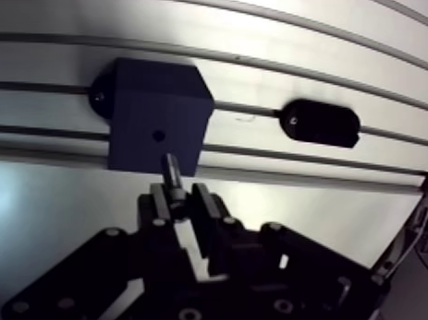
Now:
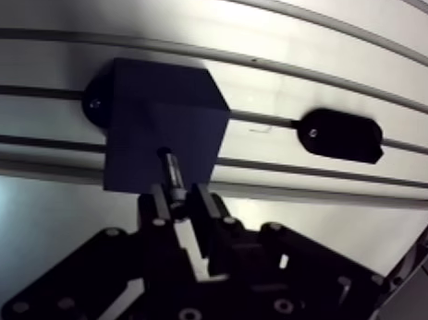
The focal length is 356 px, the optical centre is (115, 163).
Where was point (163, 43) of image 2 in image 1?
[158, 45]
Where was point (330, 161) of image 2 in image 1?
[310, 147]
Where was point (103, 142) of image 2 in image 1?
[107, 131]
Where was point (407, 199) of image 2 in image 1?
[390, 184]
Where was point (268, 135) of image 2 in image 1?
[252, 123]
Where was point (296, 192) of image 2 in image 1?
[282, 176]
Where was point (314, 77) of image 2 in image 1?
[293, 72]
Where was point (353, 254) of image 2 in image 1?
[341, 236]
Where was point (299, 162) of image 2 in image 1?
[281, 148]
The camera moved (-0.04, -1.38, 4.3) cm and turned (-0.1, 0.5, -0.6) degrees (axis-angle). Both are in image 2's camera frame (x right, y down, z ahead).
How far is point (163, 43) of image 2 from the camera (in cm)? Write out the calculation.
Same point in image 1: (158, 45)
Lens distortion: too large to triangulate
Depth by eye: about 26.0 cm
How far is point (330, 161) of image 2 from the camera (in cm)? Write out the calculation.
Same point in image 1: (310, 147)
Lens distortion: too large to triangulate
Depth by eye: about 31.7 cm
